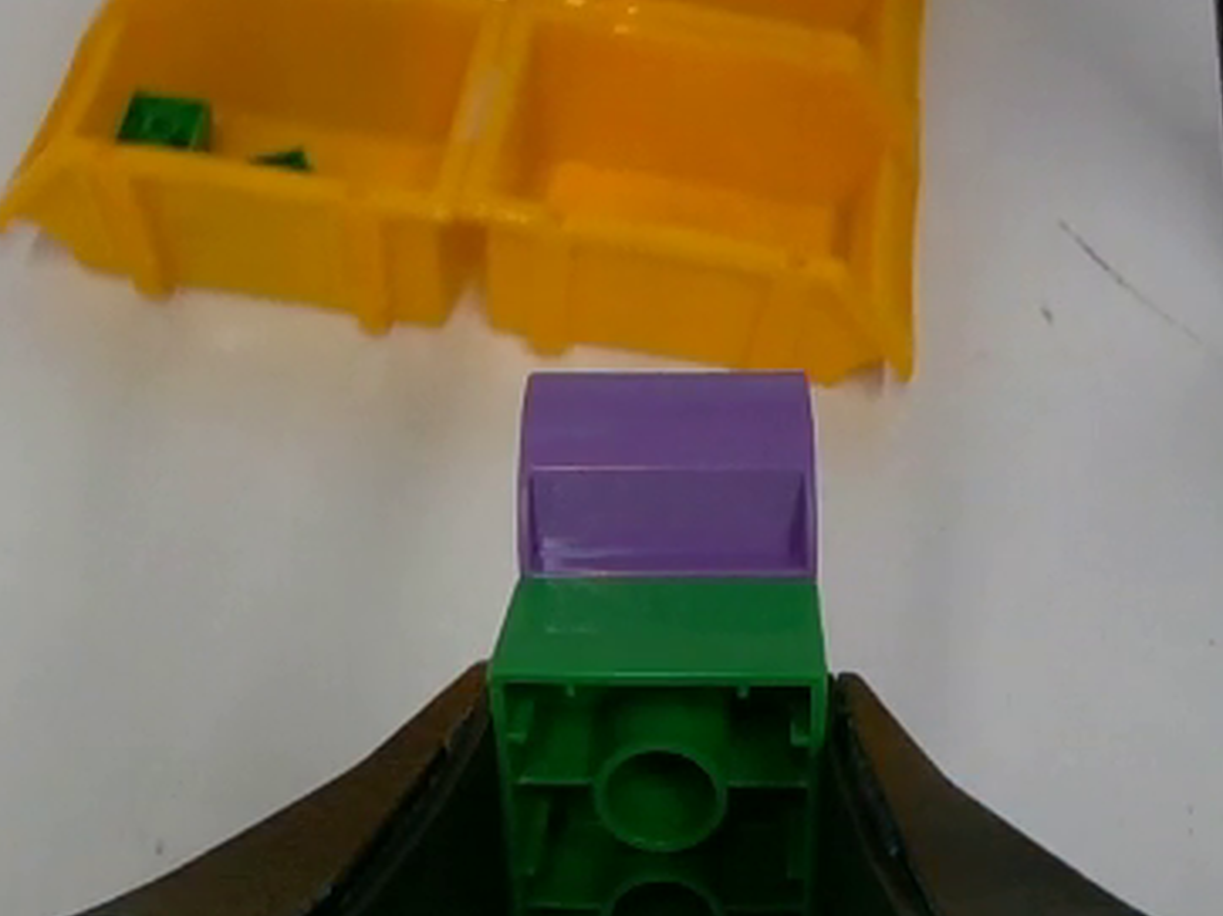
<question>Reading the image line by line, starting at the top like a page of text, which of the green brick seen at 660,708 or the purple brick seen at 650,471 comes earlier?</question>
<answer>the purple brick</answer>
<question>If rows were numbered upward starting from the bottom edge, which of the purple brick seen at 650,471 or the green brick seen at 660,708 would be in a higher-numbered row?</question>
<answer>the purple brick</answer>
